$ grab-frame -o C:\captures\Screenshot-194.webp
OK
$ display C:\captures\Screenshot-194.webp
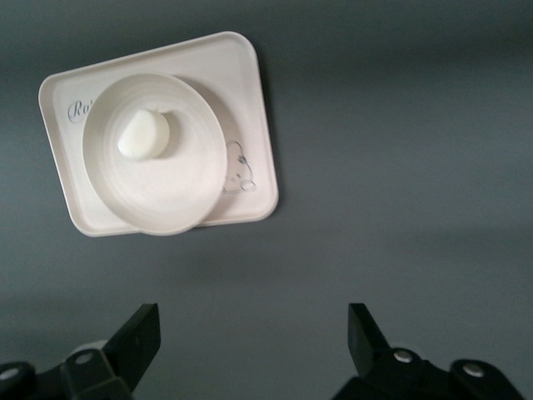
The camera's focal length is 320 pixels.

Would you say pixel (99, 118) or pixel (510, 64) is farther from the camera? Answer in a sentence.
Pixel (99, 118) is further.
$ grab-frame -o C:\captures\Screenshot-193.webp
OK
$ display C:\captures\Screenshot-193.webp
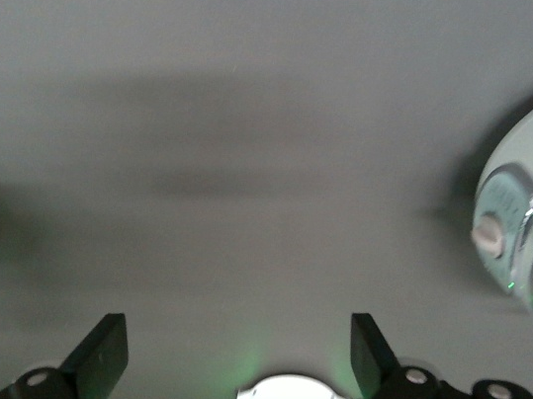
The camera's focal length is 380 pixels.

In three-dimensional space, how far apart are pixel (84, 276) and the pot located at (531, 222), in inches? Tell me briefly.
Close to 20.9 inches.
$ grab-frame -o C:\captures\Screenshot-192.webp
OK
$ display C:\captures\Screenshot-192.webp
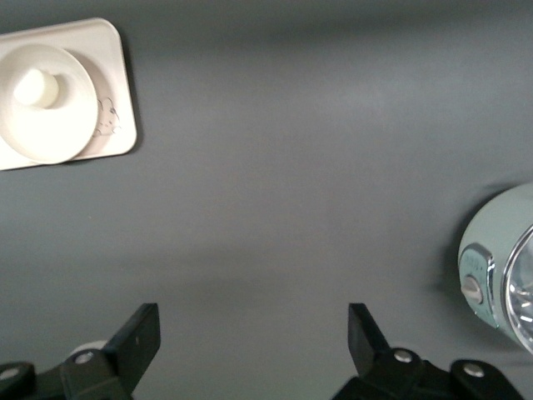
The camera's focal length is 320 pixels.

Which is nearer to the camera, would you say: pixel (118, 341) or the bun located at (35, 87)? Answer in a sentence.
Pixel (118, 341) is closer.
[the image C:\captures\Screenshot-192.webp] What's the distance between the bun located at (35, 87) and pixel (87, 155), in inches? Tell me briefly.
About 5.0 inches apart.
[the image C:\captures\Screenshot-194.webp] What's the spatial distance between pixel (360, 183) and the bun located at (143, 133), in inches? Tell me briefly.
Just about 10.1 inches.
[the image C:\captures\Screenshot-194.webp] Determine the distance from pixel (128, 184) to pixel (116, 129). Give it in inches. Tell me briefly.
Close to 2.8 inches.
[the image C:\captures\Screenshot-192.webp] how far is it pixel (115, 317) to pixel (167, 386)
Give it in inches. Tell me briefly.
Roughly 6.7 inches.
